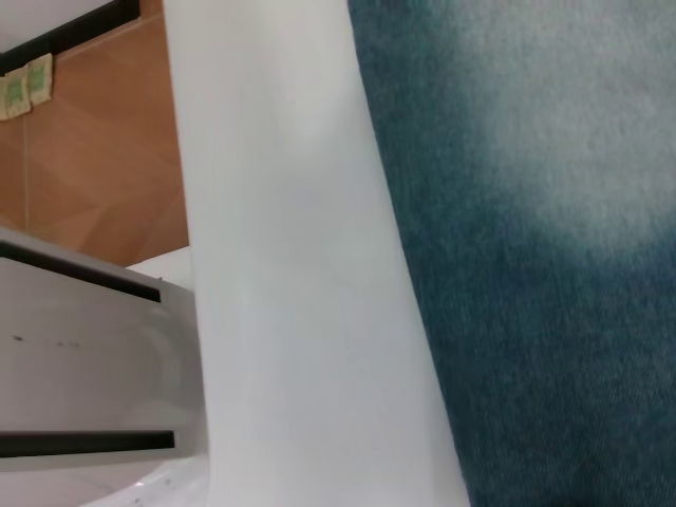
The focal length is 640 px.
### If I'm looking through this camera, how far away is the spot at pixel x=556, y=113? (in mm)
approximately 236 mm

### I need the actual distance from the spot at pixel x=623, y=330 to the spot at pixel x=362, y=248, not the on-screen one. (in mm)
approximately 96 mm

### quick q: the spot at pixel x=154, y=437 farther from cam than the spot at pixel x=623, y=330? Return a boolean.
true

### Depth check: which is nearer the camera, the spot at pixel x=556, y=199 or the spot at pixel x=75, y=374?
the spot at pixel x=556, y=199

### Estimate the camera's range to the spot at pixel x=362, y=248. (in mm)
approximately 250 mm

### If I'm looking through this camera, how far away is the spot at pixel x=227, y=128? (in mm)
approximately 284 mm

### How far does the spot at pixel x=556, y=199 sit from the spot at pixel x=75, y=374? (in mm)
approximately 436 mm

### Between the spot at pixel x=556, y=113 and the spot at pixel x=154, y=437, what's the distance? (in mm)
approximately 509 mm

